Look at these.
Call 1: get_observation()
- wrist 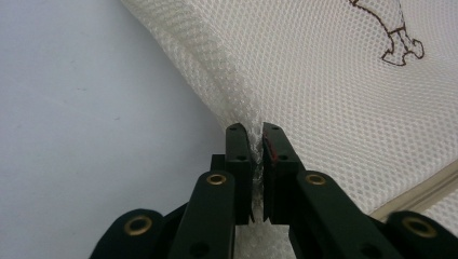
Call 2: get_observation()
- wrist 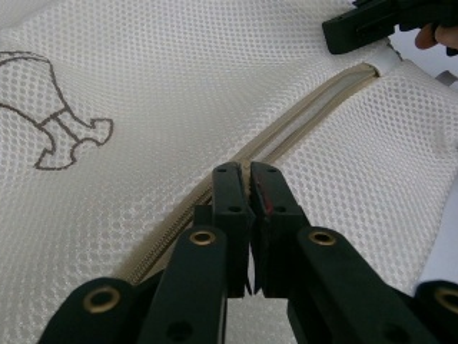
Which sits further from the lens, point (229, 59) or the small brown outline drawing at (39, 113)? point (229, 59)
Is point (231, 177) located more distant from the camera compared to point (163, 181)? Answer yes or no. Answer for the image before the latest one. No
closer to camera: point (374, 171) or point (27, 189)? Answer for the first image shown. point (27, 189)
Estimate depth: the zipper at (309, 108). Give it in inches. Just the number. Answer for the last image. 6.9
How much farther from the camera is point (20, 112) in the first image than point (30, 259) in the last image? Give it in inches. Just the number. 1.2
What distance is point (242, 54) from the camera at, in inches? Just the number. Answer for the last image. 8.9
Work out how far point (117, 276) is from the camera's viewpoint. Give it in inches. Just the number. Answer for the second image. 3.9
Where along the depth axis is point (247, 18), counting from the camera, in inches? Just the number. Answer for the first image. 6.9
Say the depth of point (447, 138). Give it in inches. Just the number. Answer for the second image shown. 7.9
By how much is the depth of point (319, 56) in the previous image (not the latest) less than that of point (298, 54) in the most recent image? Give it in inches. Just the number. 1.9
